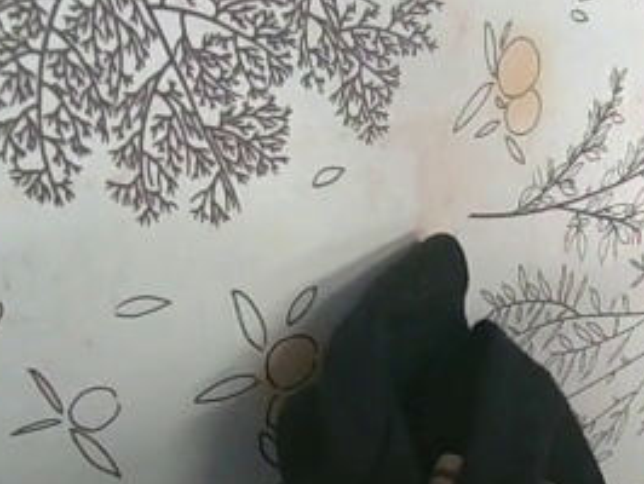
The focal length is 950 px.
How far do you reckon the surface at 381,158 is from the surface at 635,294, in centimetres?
8.2
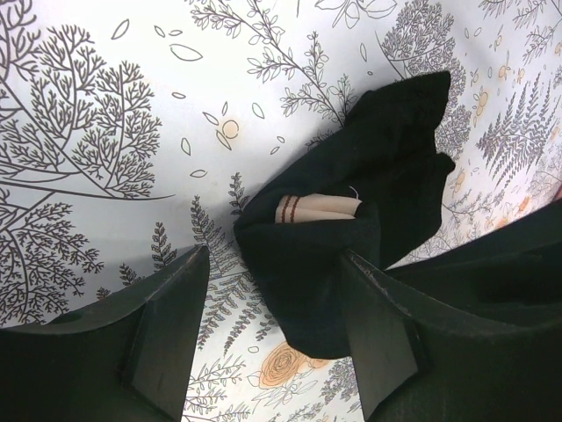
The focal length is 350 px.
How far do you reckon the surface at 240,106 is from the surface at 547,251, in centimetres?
13.5
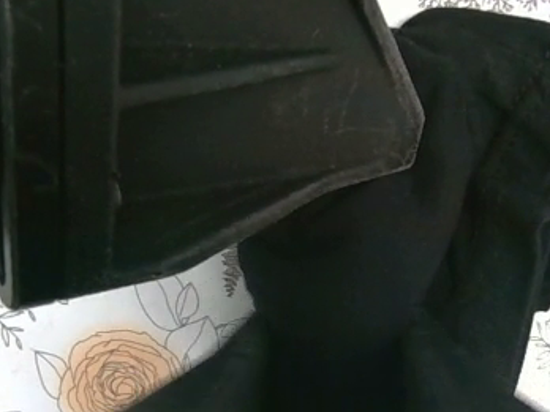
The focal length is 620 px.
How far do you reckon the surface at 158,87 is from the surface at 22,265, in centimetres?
2.5
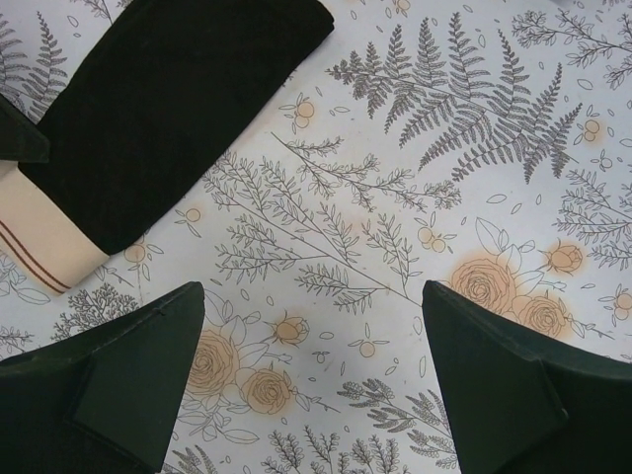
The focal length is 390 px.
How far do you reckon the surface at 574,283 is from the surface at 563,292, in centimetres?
0.9
